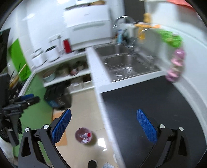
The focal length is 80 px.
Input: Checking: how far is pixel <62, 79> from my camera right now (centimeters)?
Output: 123.1
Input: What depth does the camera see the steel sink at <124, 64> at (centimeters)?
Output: 74.2
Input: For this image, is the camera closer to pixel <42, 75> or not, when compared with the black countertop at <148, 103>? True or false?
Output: false
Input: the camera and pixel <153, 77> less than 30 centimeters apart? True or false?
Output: false
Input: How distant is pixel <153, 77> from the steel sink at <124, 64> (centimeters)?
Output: 37.9
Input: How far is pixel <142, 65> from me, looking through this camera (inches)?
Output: 22.1
